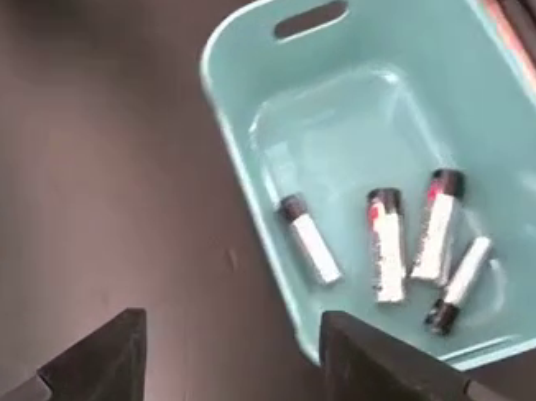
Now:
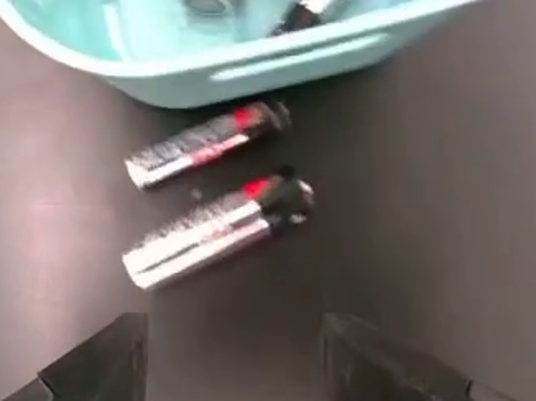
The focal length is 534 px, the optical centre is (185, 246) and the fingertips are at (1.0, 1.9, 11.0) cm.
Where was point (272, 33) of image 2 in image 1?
[426, 320]
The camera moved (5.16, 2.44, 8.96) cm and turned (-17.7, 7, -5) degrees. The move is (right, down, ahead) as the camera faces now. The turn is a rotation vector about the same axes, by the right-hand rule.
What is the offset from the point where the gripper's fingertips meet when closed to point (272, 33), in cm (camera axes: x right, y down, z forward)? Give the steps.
Match in image 1: (426, 320)
Lens distortion: small
Corrected for the turn = (426, 320) rotated by (17.7, -7, 5) degrees = (351, 171)
Shift in y = 171 - 33 = 138 px
Pixels from centre = 171 - 246 = -75 px
Depth = (focal length × move down - pixels from centre × move ahead) / shift = (534 × 2.44 - (-75) × 8.96) / 138 = (1302.96 - (-672)) / 138 = 1974.96 / 138 = 14.3 cm
Right of the camera = (x - centre x) × depth / focal length = (272 - 185) × 14.3 / 534 = 2.3 cm
Down from the camera = (y - centre y) × depth / focal length = (33 - 246) × 14.3 / 534 = -5.7 cm
Offset = (right, down, depth) - fingertips = (2.3, -5.7, 14.3) - (1.0, 1.9, 11.0) = (1.3, -7.6, 3.3) cm
Between the fingers? no
